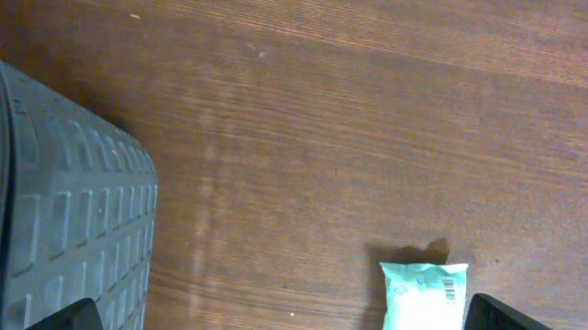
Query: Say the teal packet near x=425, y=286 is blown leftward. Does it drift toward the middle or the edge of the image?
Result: the middle
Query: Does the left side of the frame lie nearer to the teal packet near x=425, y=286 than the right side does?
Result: no
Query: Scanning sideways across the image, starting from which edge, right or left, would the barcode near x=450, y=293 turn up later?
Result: left
